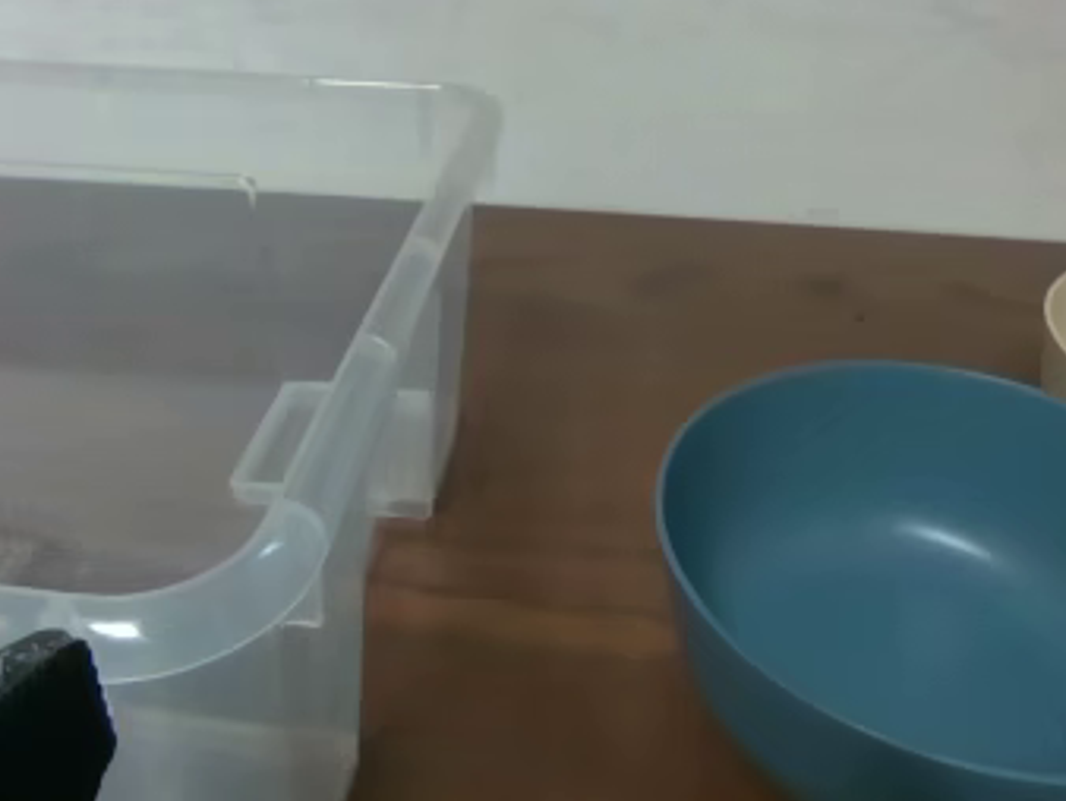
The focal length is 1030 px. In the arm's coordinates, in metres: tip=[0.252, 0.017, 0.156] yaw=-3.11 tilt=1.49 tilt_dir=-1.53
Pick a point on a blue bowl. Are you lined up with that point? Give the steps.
Blue bowl: pixel (935, 537)
Going straight down, the gripper lands: below the image
Error right in the image ≈ 0.120 m
Error up in the image ≈ 0.214 m
Image right, in the arm's axes = (cos(yaw), sin(yaw)) = (cos(-3.11), sin(-3.11)) = (-1.000, -0.032)
Image up, in the arm's axes = (-sin(yaw), cos(yaw)) = (0.032, -1.000)
Move = error right * image right + error up * image up = 0.120 * (-1.000, -0.032) + 0.214 * (0.032, -1.000) = (-0.113, -0.218) m
New position = tip + move = (0.252, 0.017) + (-0.113, -0.218) = (0.139, -0.201) m
Distance to move = sqrt((-0.113)^2 + (-0.218)^2) = 0.246 m
Lined up (within 0.02 m)? 0.246 >= 0.02, so no
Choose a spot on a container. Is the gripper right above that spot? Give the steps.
Container: pixel (23, 310)
Going straight down, the gripper lands: below the image
Error right in the image ≈ -0.238 m
Error up in the image ≈ 0.314 m
Image right, in the arm's axes = (cos(yaw), sin(yaw)) = (cos(-3.11), sin(-3.11)) = (-1.000, -0.032)
Image up, in the arm's axes = (-sin(yaw), cos(yaw)) = (0.032, -1.000)
Move = error right * image right + error up * image up = -0.238 * (-1.000, -0.032) + 0.314 * (0.032, -1.000) = (0.248, -0.306) m
New position = tip + move = (0.252, 0.017) + (0.248, -0.306) = (0.500, -0.289) m
Distance to move = sqrt(0.248^2 + (-0.306)^2) = 0.394 m
Lined up (within 0.02 m)? 0.394 >= 0.02, so no
